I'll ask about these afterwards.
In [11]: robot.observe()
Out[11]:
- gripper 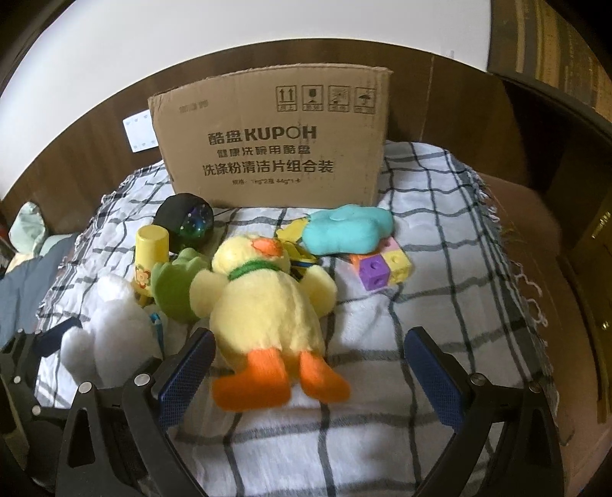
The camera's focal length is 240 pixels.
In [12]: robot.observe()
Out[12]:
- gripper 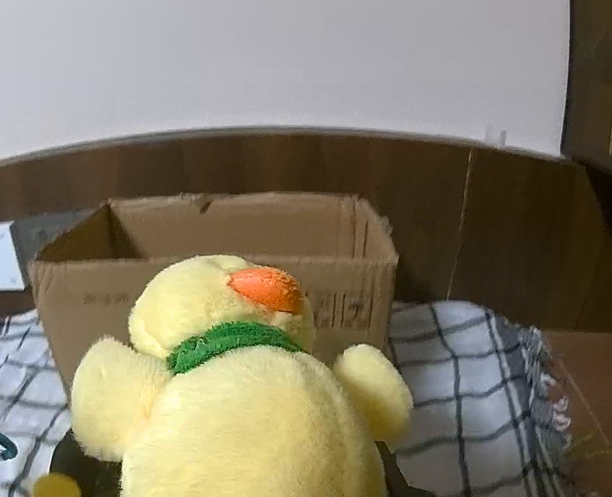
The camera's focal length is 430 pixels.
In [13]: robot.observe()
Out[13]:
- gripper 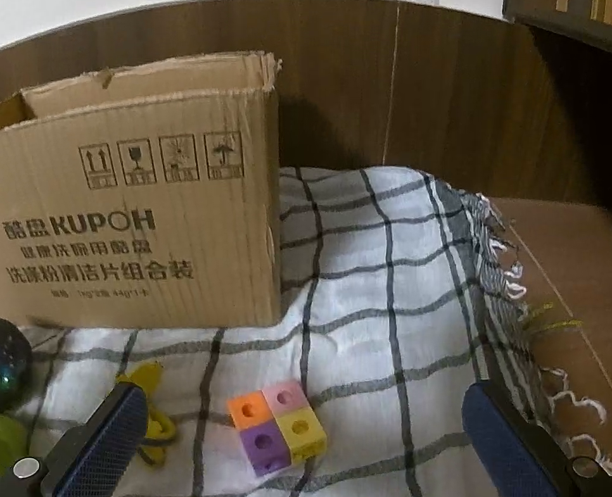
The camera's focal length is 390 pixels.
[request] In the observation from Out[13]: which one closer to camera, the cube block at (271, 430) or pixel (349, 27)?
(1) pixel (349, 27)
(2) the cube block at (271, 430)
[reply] (2) the cube block at (271, 430)
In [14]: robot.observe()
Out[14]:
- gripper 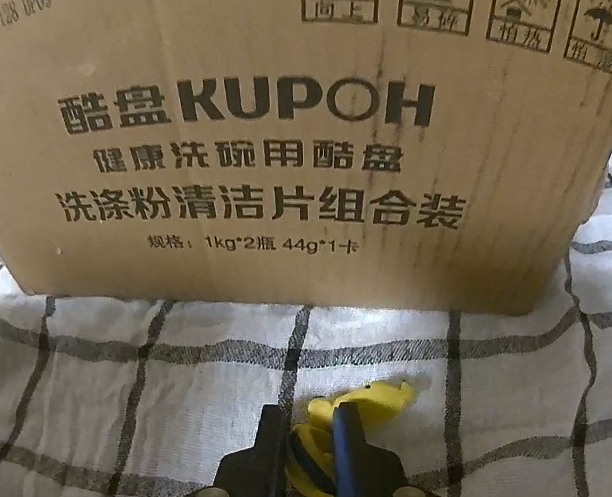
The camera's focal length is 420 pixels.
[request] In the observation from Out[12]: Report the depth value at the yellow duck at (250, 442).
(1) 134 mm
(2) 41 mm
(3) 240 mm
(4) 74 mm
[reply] (4) 74 mm
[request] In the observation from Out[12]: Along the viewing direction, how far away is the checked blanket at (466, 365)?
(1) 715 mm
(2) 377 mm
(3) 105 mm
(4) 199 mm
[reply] (2) 377 mm
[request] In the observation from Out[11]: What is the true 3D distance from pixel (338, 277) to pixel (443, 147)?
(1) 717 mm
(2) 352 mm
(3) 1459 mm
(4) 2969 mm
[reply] (2) 352 mm
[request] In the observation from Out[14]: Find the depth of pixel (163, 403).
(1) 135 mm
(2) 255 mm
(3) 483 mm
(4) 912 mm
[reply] (1) 135 mm
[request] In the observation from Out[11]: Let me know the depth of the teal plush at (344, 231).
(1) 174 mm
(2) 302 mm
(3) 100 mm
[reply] (1) 174 mm
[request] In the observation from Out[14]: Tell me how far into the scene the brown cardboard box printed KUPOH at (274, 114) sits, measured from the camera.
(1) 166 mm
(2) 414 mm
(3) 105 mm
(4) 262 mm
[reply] (3) 105 mm
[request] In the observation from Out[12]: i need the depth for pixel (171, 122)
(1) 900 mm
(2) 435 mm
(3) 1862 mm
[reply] (2) 435 mm
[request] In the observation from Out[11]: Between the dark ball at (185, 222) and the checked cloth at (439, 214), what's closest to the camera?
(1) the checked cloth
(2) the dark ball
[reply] (2) the dark ball
